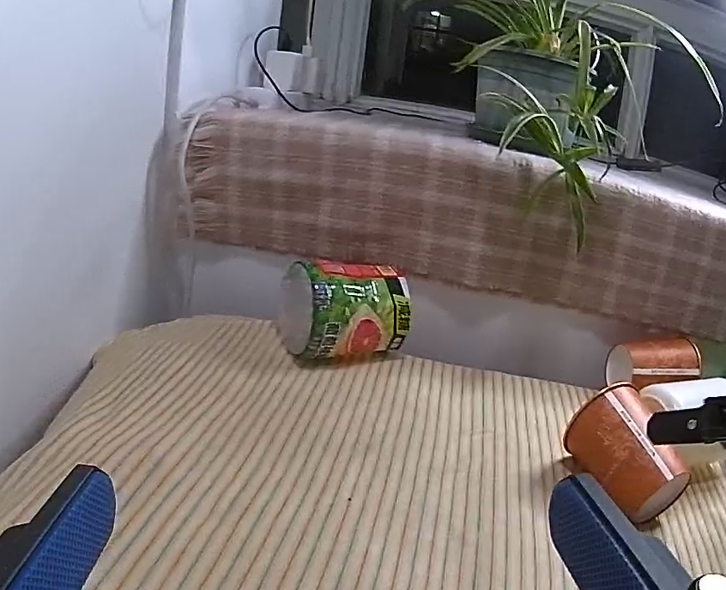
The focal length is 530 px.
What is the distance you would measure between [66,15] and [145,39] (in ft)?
0.38

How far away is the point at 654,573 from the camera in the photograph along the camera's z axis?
6.9 cm

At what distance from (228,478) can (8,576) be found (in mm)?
254

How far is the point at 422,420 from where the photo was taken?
0.39 m

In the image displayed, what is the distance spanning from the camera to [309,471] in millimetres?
324

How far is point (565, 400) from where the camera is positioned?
0.45m

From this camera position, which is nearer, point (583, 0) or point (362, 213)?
point (362, 213)

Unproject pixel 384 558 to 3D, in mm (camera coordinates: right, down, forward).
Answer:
(14, 145, 265)

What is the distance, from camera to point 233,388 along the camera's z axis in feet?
1.30

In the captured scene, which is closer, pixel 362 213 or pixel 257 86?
pixel 362 213

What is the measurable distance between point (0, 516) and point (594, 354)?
0.53m

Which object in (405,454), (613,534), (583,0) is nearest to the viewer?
(613,534)

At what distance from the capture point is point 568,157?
0.39 m

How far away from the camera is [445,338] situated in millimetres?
531

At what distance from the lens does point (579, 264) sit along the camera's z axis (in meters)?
0.48

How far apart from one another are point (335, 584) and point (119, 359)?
0.28 m

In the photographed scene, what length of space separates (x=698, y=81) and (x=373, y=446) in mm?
1240

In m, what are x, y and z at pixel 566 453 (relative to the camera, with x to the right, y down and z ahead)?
(0.161, 0.121, 0.378)

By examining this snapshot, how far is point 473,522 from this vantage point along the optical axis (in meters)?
0.30

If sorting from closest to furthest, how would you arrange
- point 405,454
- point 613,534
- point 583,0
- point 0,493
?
point 613,534 < point 0,493 < point 405,454 < point 583,0

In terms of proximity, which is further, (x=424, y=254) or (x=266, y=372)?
(x=424, y=254)

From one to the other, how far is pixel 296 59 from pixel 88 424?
526mm

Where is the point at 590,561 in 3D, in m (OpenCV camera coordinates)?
(0.045, 0.050, 0.085)
